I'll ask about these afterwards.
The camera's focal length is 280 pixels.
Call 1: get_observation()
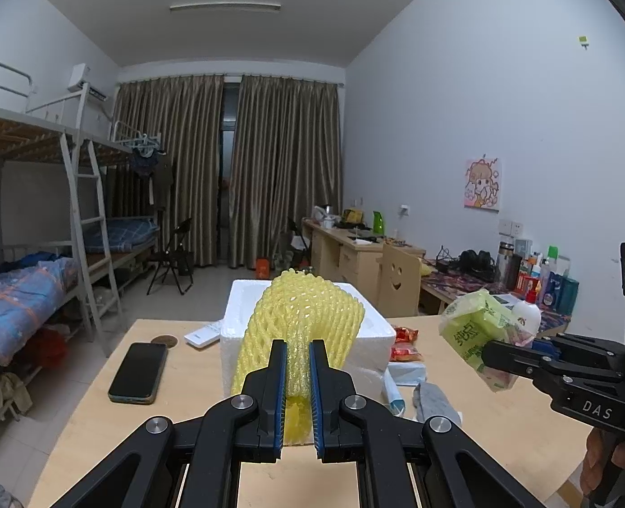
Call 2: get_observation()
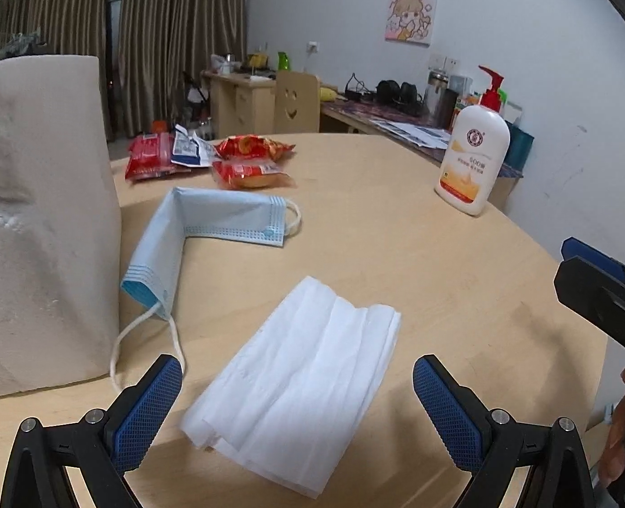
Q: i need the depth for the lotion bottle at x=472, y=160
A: 0.29 m.
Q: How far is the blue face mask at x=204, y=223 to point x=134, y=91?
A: 3.40 m.
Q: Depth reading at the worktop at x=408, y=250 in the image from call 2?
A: 0.24 m.
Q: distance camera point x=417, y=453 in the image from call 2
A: 0.11 m.
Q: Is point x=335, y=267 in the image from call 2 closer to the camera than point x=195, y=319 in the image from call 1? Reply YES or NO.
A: YES.
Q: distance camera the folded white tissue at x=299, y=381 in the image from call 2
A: 0.13 m.
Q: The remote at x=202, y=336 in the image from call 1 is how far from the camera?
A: 0.49 m.
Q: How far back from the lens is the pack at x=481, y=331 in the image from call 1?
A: 0.15 m.
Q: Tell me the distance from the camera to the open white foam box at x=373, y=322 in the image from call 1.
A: 0.29 m.
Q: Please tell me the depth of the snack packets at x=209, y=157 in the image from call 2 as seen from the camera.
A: 0.31 m.
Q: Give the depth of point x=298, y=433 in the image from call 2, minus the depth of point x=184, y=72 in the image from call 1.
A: -2.86 m.
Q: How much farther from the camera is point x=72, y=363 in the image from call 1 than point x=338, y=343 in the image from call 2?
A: 1.00 m.
